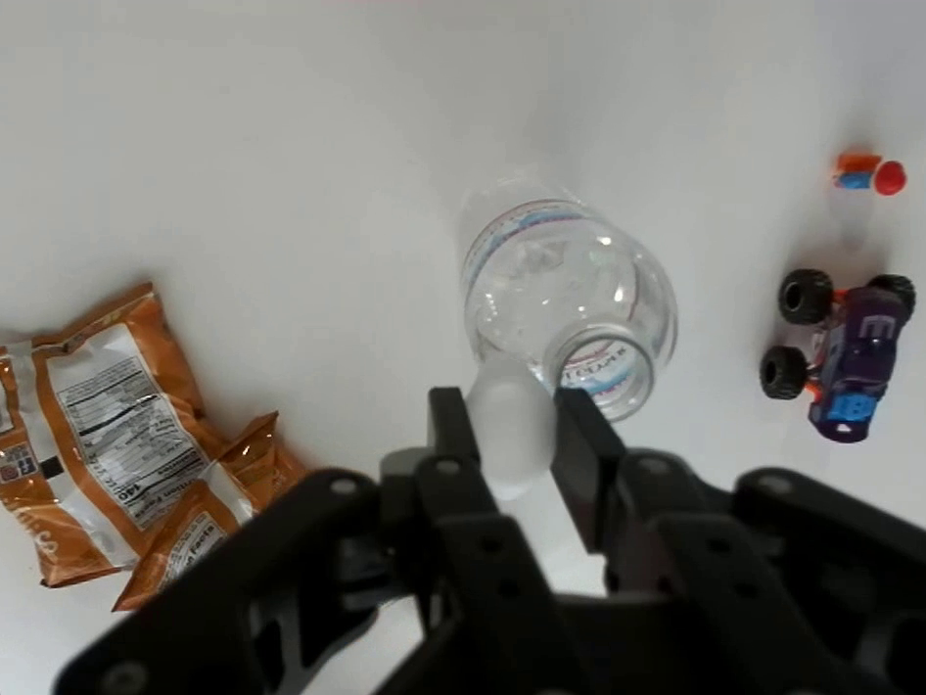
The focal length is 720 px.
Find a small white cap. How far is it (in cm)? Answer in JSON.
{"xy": [510, 437], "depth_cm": 16.6}
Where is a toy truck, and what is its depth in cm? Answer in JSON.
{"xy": [856, 348], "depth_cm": 32.6}
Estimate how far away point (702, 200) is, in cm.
34.7
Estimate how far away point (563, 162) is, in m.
0.343
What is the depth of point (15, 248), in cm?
36.7
